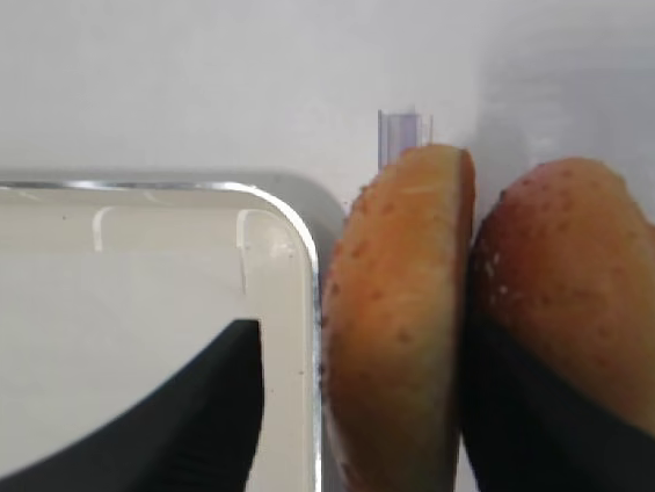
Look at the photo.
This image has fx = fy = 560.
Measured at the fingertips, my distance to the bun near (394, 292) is 28 mm.
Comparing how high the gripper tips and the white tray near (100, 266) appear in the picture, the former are lower.
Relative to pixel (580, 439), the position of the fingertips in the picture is higher.
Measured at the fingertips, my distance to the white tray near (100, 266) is 143 mm.
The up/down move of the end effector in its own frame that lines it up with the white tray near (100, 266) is 23 mm down.
